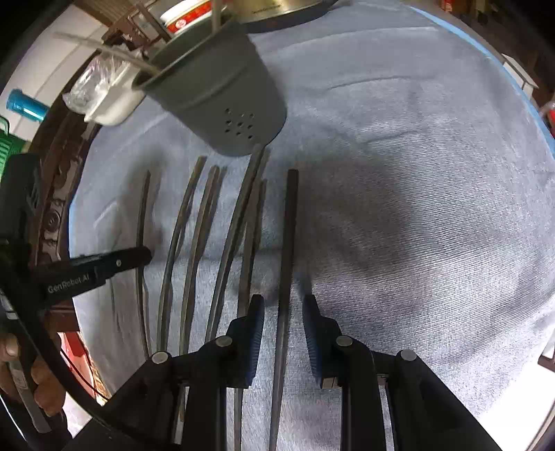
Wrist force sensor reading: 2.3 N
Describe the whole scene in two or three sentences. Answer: Several long, thin dark sticks lie on a table covered with a wrinkled blue-grey cloth, near a grey container with small holes in it. Black gripper fingers reach in from the bottom edge, and another black mechanical arm reaches in from the left. Various other items are gathered at the upper left, and part of a person's hand shows at the lower left.
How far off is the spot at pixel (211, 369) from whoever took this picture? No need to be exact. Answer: 61 mm
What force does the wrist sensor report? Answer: 2.3 N
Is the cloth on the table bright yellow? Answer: No, it's blue-grey.
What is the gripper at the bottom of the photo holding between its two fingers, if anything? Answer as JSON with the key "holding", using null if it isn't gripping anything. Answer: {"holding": null}
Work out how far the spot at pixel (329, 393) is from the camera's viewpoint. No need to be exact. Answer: 111 mm
